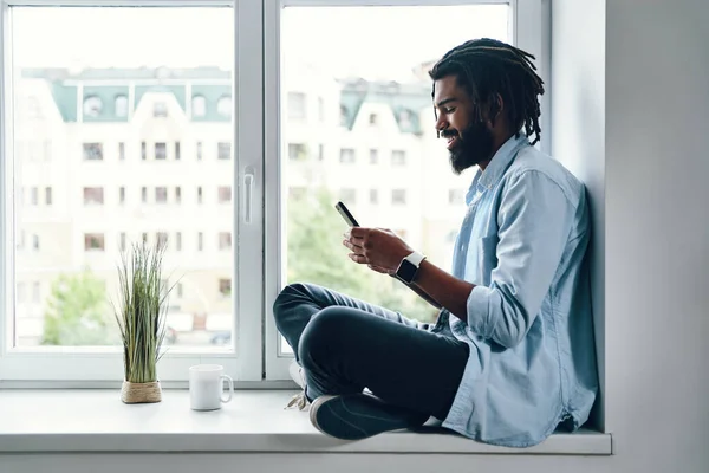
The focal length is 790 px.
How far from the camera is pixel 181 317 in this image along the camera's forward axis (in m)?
2.08

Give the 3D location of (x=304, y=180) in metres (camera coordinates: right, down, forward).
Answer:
(-0.13, -0.15, 2.05)

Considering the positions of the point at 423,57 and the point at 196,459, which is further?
the point at 423,57

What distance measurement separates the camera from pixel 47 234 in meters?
2.09

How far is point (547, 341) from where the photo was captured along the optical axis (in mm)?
1572

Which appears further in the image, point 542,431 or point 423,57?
point 423,57

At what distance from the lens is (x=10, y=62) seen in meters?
2.07

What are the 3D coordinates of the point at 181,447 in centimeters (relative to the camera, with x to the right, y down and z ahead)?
(-35, 43, 160)

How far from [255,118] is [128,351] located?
2.17 ft

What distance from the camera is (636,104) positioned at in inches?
63.1

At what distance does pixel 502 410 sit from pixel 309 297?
0.53 metres

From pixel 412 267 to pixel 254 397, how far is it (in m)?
0.65

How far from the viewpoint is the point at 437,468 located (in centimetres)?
158

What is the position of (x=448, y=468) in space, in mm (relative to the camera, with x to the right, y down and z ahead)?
(189, 467, 1583)

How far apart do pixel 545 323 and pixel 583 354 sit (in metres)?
0.13

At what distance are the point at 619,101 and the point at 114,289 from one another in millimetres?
1330

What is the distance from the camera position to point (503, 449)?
61.3 inches

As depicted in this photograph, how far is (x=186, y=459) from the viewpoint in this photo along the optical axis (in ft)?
5.31

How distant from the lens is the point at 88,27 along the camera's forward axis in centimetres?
206

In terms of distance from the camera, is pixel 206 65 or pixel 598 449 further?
pixel 206 65

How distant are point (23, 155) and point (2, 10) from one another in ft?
1.24
